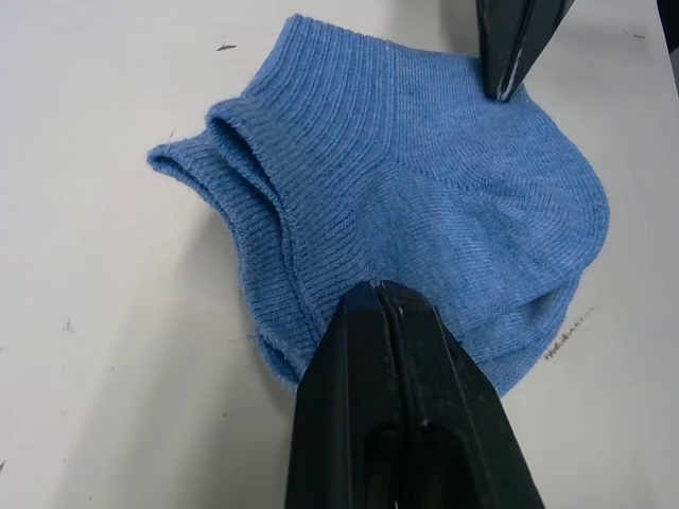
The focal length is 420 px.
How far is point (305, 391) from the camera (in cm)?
6.7
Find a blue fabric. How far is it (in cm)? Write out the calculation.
Location: (364, 161)
Opposite edges: (254, 78), (529, 367)
Span in the image = √((529 − 254)² + (367 − 78)²) = 399 px
Actual span ≈ 9.9 cm
Depth = focal length × actual span ÷ span in the image = 420 × 9.9 ÷ 399 = 10.4 cm
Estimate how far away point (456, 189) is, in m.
0.114
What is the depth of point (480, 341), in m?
0.097
